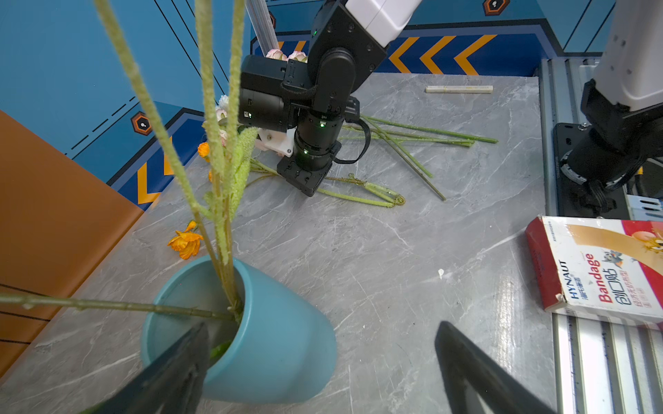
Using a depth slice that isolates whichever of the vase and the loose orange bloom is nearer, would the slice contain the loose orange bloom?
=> no
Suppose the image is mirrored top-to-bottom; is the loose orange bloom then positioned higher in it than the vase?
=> no
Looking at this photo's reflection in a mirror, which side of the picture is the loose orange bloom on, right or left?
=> right
